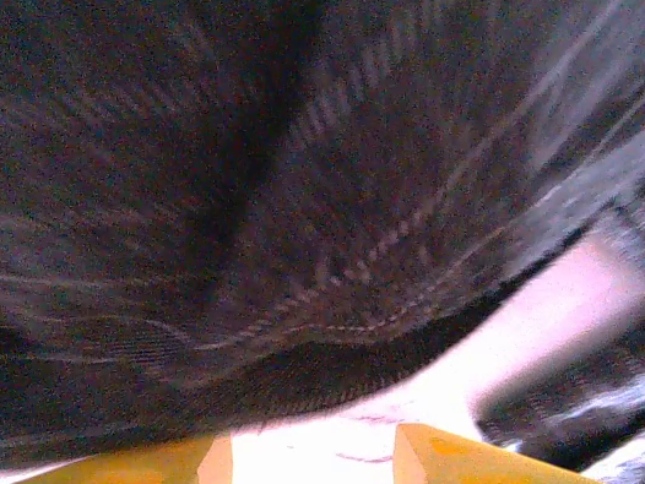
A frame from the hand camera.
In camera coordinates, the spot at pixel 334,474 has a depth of 12.3 centimetres.
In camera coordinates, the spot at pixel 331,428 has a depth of 11.4 centimetres.
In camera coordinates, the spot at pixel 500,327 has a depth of 11.0 centimetres.
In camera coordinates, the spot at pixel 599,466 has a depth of 12.4 centimetres.
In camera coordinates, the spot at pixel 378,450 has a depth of 12.2 centimetres.
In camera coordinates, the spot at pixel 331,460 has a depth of 12.0 centimetres.
